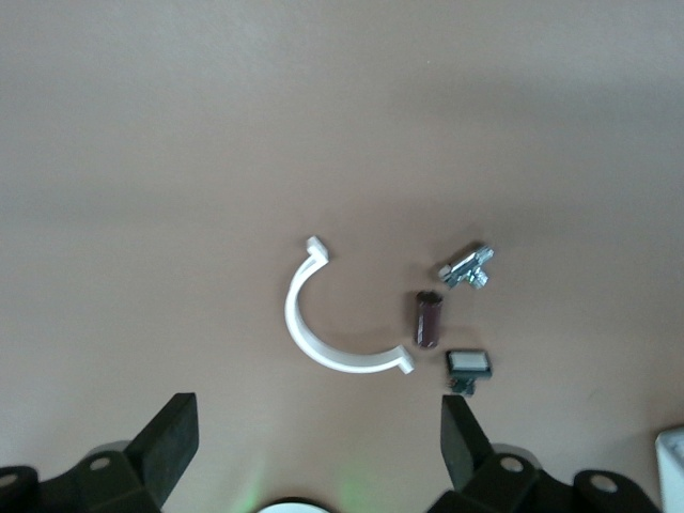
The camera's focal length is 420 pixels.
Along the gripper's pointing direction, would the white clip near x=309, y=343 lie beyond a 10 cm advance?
yes
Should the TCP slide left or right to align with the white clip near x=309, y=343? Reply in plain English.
Left, judging by the image.
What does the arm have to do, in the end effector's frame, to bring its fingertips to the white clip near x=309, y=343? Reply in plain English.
Go 3.3 cm left, 6.3 cm down and 31.8 cm forward.
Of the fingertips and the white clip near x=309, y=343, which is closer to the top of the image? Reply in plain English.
The white clip near x=309, y=343 is nearer the top of the image than the fingertips.
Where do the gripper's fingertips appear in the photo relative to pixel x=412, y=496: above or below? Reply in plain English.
In the photo, the gripper's fingertips are above pixel x=412, y=496.
